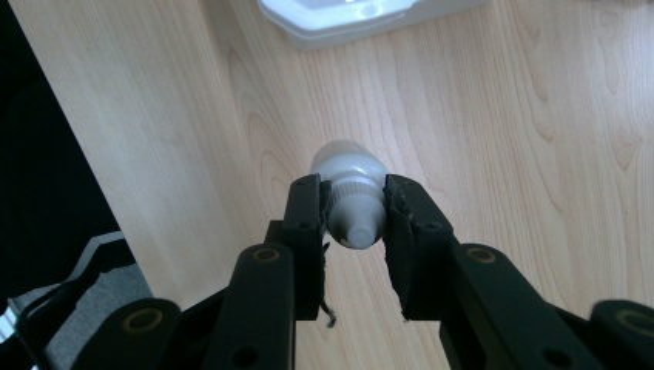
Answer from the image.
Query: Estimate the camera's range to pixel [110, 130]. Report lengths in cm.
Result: 24.1
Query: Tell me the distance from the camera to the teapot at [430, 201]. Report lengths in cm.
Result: Not found
